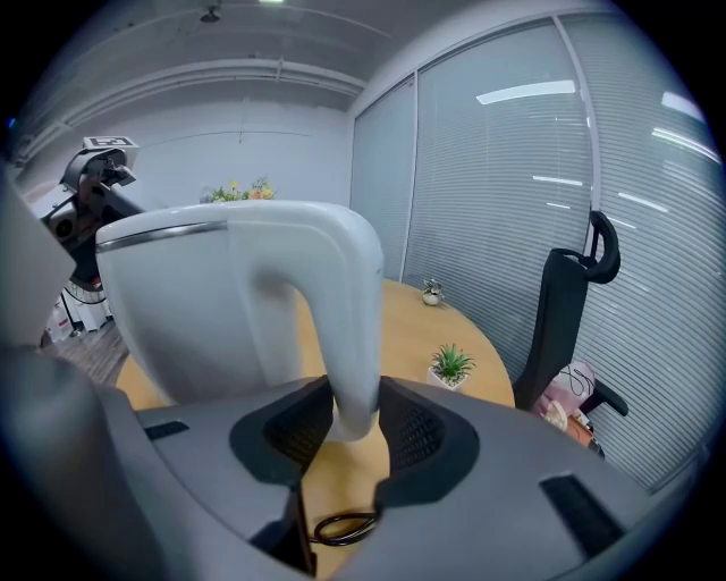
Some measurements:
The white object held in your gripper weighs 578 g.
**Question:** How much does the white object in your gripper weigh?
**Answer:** 578 g

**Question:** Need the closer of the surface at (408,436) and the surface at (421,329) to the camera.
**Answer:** The surface at (408,436)

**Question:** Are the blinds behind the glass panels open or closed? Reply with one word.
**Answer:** Closed

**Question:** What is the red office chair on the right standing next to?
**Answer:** The chair on the right is black, not red, and it stands next to the glass partition with blinds.

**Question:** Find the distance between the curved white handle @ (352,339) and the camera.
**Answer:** 8.4 cm

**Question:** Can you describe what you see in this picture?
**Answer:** A gripper is holding a large white object by its curved handle above a round wooden table with small potted plants, in a room with glass partitions and a black chair.

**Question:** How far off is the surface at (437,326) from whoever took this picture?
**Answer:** 46.6 cm

